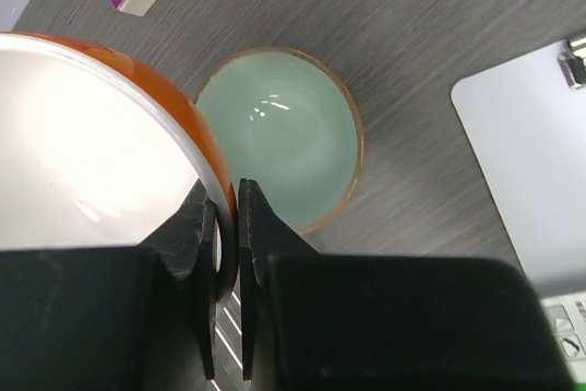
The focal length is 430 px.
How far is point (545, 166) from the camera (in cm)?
25.3
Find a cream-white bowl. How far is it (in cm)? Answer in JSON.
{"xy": [40, 151], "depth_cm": 16.2}
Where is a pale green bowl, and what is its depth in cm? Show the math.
Location: (286, 134)
Edge pixels: (248, 50), (331, 218)
Size in the image = √((331 − 248)² + (218 − 50)²) = 187 px
True size ≈ 11.5 cm
Distance = focal length × true size ÷ size in the image = 430 × 11.5 ÷ 187 = 26.4 cm
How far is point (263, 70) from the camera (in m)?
0.28
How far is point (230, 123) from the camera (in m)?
0.30
